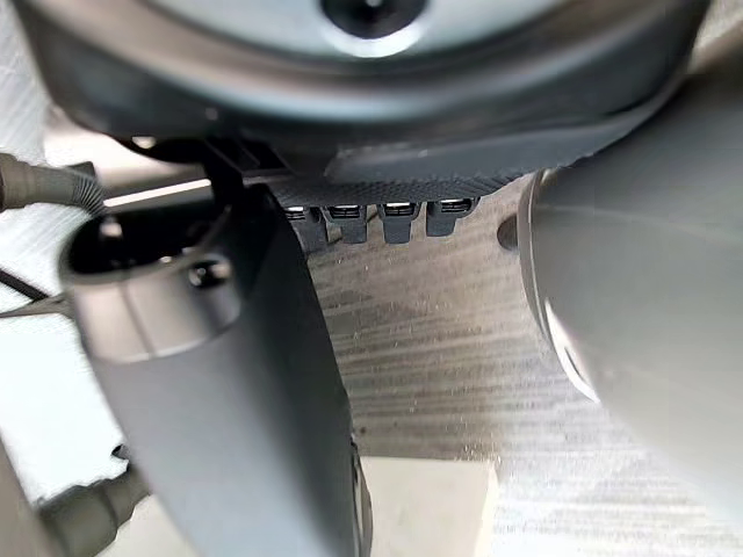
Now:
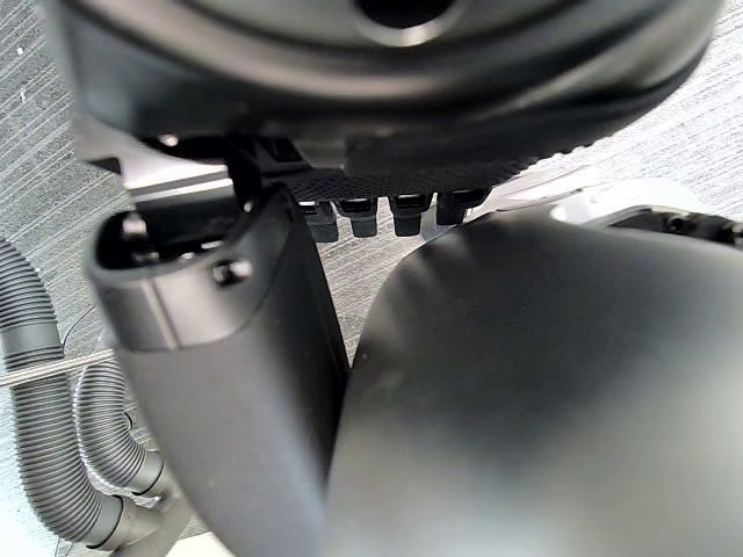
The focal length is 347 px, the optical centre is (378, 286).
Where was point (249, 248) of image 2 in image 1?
moved
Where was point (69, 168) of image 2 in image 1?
hidden
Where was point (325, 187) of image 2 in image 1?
on the gripper
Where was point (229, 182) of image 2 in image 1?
moved
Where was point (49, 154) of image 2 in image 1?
hidden
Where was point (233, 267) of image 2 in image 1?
moved
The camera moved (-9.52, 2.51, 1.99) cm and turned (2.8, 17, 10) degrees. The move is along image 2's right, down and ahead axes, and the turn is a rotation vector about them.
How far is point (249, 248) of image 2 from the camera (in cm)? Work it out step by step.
Same point in image 1: it moved, so can't triangulate
Depth ≈ 5.3 cm
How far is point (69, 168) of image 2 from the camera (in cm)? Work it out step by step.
Same point in image 1: hidden, so can't triangulate
Depth ≈ 71.0 cm
